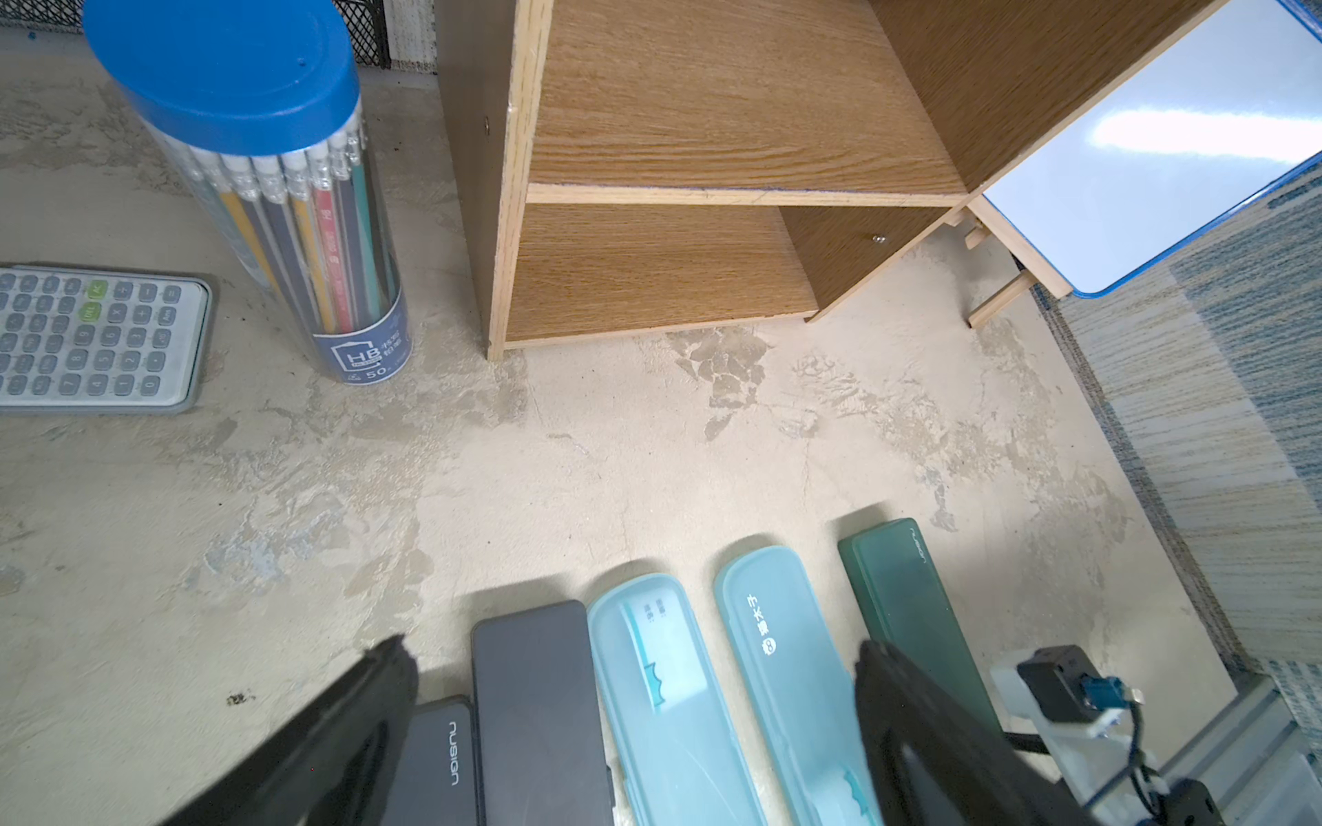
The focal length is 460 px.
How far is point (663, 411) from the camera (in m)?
0.380
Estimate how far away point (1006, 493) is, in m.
0.478
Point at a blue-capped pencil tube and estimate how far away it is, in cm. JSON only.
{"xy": [273, 215], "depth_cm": 17.1}
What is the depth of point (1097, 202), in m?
0.448
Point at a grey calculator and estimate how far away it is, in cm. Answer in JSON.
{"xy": [92, 336], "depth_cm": 26.3}
